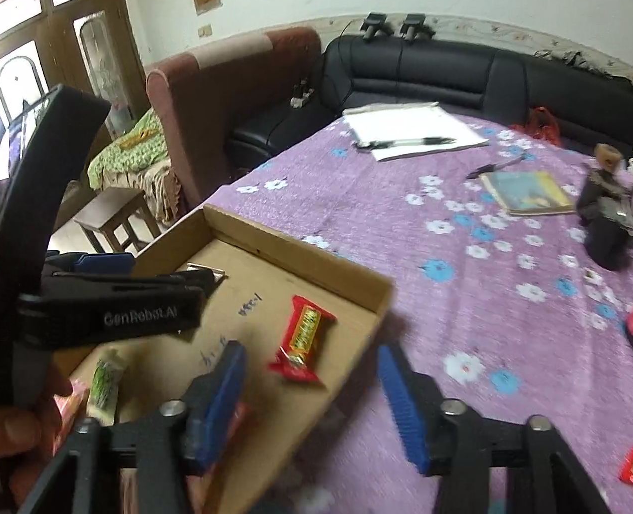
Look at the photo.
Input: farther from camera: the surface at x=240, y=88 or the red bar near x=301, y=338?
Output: surface at x=240, y=88
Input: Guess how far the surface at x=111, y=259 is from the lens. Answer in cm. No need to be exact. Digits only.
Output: 19
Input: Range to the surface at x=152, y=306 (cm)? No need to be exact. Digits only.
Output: 11
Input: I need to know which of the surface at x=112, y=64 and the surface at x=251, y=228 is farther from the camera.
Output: surface at x=112, y=64
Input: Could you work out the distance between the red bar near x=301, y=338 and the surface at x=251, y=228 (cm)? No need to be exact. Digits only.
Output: 11
